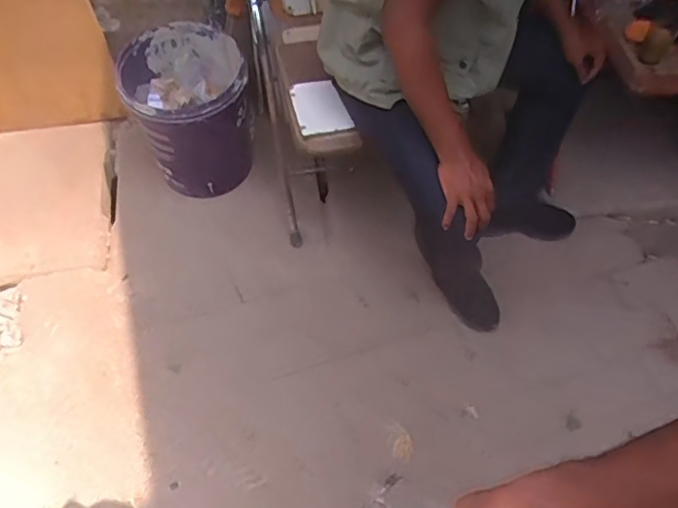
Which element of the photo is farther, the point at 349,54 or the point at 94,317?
the point at 94,317

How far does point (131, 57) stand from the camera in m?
1.36

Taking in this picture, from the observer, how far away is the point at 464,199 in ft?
3.29

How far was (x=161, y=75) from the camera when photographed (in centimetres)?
143.2

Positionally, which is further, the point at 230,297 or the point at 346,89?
the point at 230,297

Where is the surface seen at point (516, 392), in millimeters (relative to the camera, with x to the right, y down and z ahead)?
(414, 323, 1362)

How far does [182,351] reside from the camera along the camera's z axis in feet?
4.63

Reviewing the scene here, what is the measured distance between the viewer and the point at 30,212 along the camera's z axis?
152.5cm

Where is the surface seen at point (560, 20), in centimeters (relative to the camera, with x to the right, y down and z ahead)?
(47.0, -49.5, 123.6)

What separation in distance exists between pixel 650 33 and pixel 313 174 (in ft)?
2.75

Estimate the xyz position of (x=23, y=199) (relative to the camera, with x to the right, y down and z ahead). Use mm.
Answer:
(-831, -145, 1537)

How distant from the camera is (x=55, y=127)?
64.44 inches

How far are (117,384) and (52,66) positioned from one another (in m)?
0.85

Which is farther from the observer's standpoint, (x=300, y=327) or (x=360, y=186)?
(x=360, y=186)

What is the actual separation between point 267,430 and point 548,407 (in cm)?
64.9

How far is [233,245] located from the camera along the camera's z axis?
149.7 cm

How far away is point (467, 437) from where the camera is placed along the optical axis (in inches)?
51.51

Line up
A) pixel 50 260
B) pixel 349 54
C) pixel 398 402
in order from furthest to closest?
pixel 50 260, pixel 398 402, pixel 349 54

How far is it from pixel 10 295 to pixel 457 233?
1099mm

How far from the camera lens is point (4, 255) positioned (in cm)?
148.0

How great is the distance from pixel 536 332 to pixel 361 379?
43.3 cm

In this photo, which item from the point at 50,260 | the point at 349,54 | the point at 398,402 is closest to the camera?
the point at 349,54

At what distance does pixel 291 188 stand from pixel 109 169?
1.747 feet
